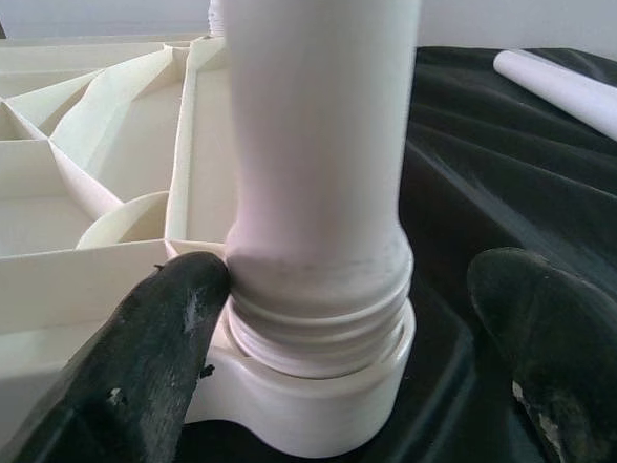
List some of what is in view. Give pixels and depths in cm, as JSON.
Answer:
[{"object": "corner socket", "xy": [316, 395], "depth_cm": 10.2}]

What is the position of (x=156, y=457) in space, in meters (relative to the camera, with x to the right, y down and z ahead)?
(-0.023, 0.034, 0.065)

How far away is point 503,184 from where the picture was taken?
298 millimetres

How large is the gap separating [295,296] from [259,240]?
14 millimetres

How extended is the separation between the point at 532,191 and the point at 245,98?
0.270 meters

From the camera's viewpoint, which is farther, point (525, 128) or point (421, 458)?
point (525, 128)

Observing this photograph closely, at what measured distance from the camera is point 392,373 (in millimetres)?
114

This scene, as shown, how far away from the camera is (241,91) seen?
74 mm

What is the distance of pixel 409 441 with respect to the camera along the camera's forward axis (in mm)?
133

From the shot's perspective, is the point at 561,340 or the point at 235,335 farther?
the point at 235,335

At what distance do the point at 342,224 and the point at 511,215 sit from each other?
0.215m

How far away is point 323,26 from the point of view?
0.064 meters

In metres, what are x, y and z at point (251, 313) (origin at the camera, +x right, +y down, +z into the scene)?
(-0.013, 0.019, 0.098)

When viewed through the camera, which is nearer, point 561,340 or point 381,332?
point 561,340

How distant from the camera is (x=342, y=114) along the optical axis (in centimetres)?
7.1

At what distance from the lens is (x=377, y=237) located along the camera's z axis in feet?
0.302

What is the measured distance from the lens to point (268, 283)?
0.092 m

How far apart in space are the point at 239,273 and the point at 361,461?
7.3cm
